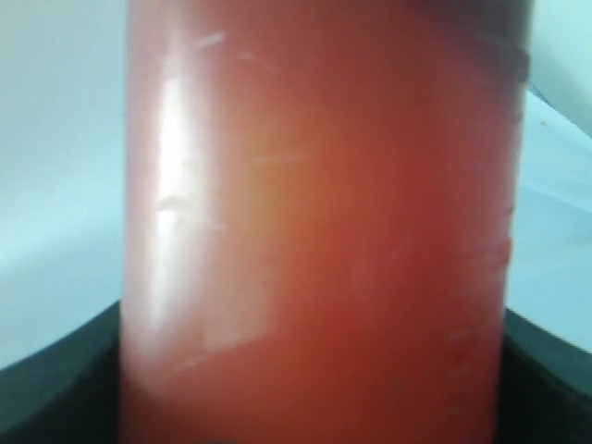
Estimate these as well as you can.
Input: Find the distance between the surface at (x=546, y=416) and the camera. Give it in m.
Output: 0.077 m.
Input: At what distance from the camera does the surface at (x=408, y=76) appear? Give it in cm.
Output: 7.0 cm.
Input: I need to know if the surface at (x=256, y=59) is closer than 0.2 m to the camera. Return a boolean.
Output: True
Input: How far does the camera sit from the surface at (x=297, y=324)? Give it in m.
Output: 0.070 m.
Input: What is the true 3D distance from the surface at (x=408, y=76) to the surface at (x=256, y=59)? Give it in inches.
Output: 0.9 in.
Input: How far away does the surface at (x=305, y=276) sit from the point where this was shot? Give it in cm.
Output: 6.9 cm.
